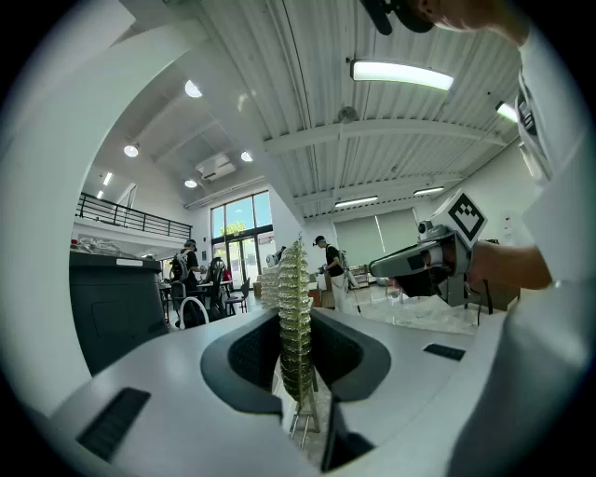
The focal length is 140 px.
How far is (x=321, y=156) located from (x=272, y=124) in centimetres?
102.1

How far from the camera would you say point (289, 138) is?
159.9 cm

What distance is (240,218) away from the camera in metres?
5.78

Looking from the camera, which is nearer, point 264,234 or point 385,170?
point 385,170

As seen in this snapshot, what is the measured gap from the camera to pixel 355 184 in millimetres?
3281

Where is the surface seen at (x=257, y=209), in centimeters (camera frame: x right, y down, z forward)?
(-155.3, -124.5, 567.1)

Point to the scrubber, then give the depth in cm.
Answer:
(295,308), 8.1 cm

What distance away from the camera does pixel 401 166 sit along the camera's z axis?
2519 millimetres

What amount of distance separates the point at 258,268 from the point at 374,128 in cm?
544.0

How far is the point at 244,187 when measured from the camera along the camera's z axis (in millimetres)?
5576

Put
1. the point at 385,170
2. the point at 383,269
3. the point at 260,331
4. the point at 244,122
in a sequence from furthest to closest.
the point at 385,170, the point at 244,122, the point at 383,269, the point at 260,331

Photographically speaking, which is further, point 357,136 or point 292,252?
point 357,136

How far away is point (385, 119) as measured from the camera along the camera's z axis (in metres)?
1.38

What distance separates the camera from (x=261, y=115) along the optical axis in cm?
127.3

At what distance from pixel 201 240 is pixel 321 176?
232.24 inches

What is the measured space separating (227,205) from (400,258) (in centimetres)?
681.0

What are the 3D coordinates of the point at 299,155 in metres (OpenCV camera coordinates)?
(0.074, -1.360, 2.075)

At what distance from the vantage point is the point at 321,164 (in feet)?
7.75
